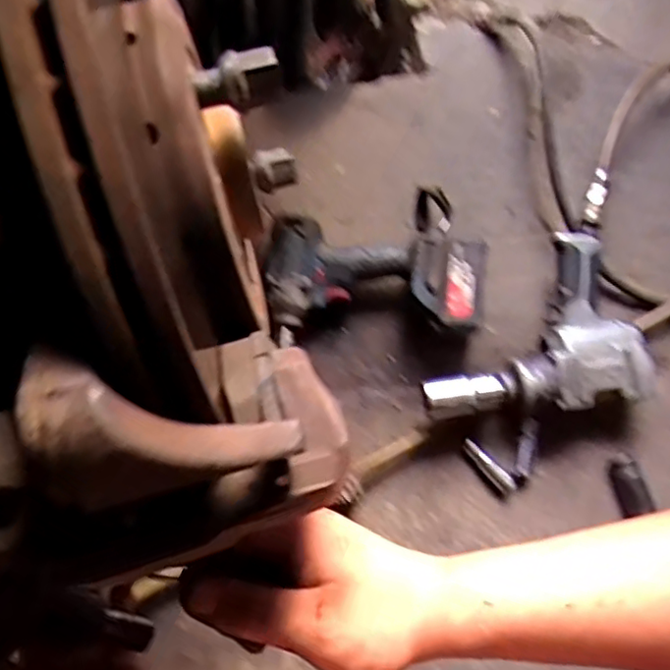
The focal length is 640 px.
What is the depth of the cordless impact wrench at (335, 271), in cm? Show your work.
Edge pixels: (265, 256), (487, 262)
Real size across the line of sight ≈ 24.3 cm
Size in pixels = √((487 − 265)² + (262 − 256)²) = 222 px
Depth = focal length × real size / size in pixels = 640 × 24.3 / 222 = 70.1 cm
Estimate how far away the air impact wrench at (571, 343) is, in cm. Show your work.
Edge pixels: (422, 383), (654, 382)
Real size across the line of sight ≈ 25.1 cm
Size in pixels = √((654 − 422)² + (383 − 382)²) = 232 px
Depth = focal length × real size / size in pixels = 640 × 25.1 / 232 = 69.2 cm
